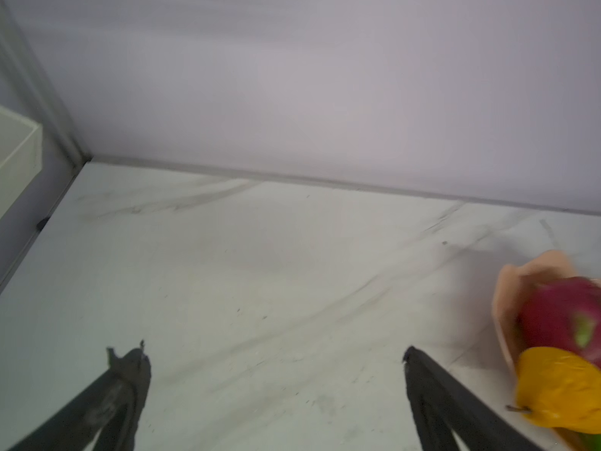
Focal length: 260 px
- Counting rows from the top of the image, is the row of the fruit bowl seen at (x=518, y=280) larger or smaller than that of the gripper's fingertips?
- The row number is smaller for the fruit bowl seen at (x=518, y=280).
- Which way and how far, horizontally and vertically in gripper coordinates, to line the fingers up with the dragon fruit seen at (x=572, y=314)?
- It's 32.8 cm right and 13.3 cm down in the gripper's frame.
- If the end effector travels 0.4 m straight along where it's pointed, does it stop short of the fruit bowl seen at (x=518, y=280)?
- No
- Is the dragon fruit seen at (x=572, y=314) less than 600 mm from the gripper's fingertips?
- Yes
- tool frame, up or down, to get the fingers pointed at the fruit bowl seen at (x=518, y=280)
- For pointing at the fruit bowl seen at (x=518, y=280), the required vertical shift in the end effector's frame is down.
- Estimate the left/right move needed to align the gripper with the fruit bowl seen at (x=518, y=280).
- Looks like 32.0 cm right.
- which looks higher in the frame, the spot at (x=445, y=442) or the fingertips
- The fingertips are higher in the frame.
